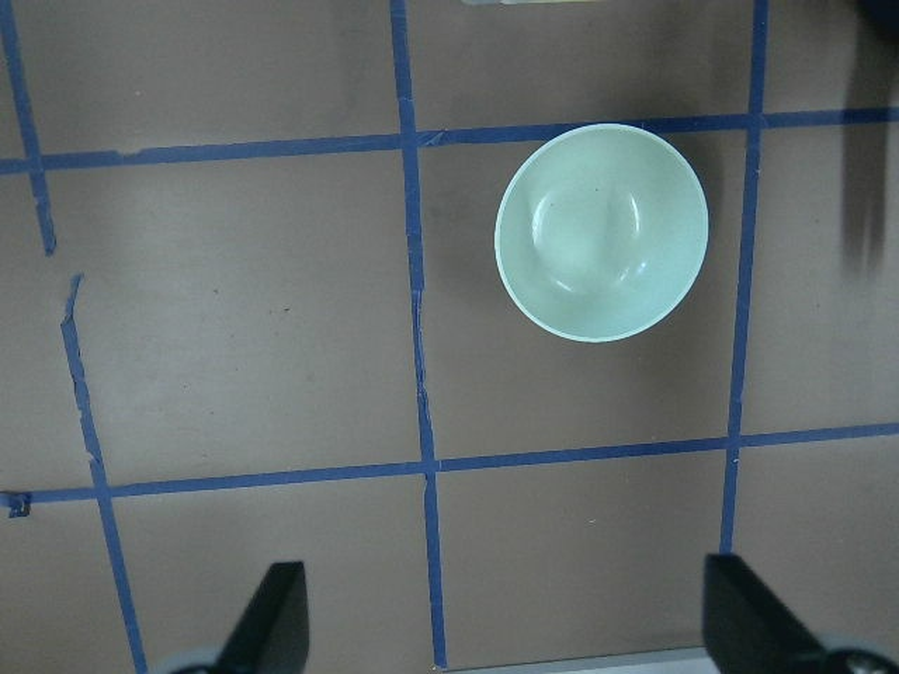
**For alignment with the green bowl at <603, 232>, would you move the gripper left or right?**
right

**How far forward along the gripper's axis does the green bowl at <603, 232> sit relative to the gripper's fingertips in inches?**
~12.2 in

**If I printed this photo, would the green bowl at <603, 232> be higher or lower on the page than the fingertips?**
higher

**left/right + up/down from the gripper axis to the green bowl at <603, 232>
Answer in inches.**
right by 3.6 in, up by 3.8 in

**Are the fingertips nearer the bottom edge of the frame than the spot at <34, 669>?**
no

